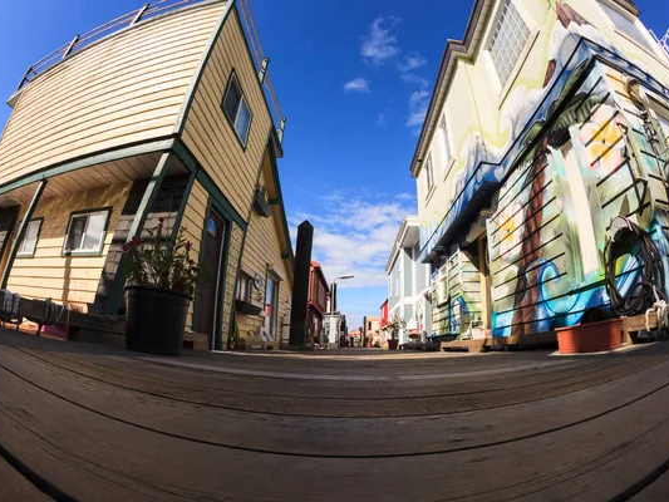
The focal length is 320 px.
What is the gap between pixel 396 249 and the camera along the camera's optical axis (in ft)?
64.3

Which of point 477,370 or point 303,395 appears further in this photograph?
point 477,370

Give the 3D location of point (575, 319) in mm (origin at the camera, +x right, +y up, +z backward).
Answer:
(2681, -762, -3490)

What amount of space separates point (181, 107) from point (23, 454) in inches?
182

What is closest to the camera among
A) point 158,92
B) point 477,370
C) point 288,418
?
point 288,418

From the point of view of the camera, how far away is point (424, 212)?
389 inches

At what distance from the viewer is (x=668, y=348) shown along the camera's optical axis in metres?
1.80

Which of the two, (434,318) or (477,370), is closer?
(477,370)

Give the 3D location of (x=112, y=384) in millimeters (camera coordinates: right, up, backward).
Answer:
(-741, -447, -1071)

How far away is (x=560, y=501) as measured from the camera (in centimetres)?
40

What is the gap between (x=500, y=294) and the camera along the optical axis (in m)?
5.28

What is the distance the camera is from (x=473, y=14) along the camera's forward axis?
617cm

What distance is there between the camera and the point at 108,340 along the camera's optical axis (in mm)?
3010

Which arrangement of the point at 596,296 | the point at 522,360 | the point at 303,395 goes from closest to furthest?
the point at 303,395, the point at 522,360, the point at 596,296

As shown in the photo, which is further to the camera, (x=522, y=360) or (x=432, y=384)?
(x=522, y=360)

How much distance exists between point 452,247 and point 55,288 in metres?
7.81

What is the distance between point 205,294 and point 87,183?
249cm

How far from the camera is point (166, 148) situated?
402 cm

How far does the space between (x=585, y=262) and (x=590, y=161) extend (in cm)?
113

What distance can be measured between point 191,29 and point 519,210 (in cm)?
588

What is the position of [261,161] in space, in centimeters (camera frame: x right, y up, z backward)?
(-163, 202, -717)

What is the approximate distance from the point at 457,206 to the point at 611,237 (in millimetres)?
3784

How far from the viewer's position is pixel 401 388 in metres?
1.42
